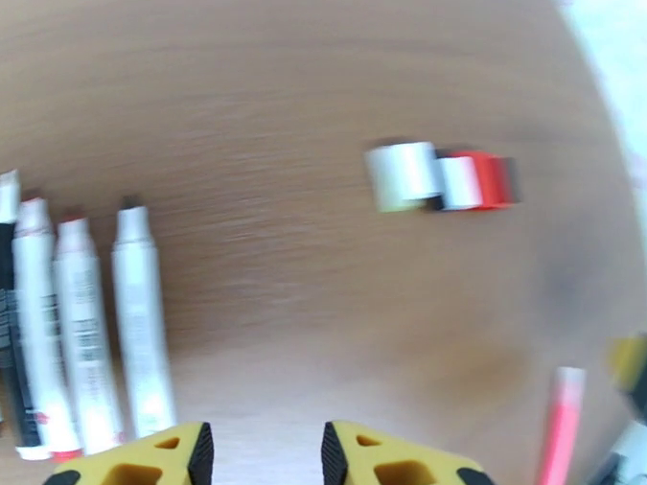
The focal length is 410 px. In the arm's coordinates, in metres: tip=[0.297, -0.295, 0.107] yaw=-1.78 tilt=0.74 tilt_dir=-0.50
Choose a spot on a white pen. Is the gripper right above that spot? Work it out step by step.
White pen: pixel (135, 254)
Going straight down, the gripper lands at: (222, 379)
Error right in the image ≈ -0.043 m
Error up in the image ≈ 0.056 m
Image right, in the arm's axes = (cos(yaw), sin(yaw)) = (cos(-1.78), sin(-1.78)) = (-0.208, -0.978)
Image up, in the arm's axes = (-sin(yaw), cos(yaw)) = (0.978, -0.208)
Move = error right · image right + error up · image up = -0.043 · (-0.208, -0.978) + 0.056 · (0.978, -0.208) = (0.064, 0.030) m
Goal = tip + move = (0.297, -0.295) + (0.064, 0.030) = (0.361, -0.265) m
Length of the move = √(0.064² + 0.030²) = 0.071 m
Lined up (within 0.02 m)? 0.071 ≥ 0.02, so no
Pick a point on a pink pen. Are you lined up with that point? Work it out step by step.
Pink pen: pixel (569, 378)
Going straight down, the gripper lands at: (222, 379)
Error right in the image ≈ 0.285 m
Error up in the image ≈ -0.036 m
Image right, in the arm's axes = (cos(yaw), sin(yaw)) = (cos(-1.78), sin(-1.78)) = (-0.208, -0.978)
Image up, in the arm's axes = (-sin(yaw), cos(yaw)) = (0.978, -0.208)
Move = error right · image right + error up · image up = 0.285 · (-0.208, -0.978) + (-0.036) · (0.978, -0.208) = (-0.094, -0.271) m
Goal = tip + move = (0.297, -0.295) + (-0.094, -0.271) = (0.203, -0.566) m
Length of the move = √((-0.094)² + (-0.271)²) = 0.287 m
Lined up (within 0.02 m)? 0.287 ≥ 0.02, so no
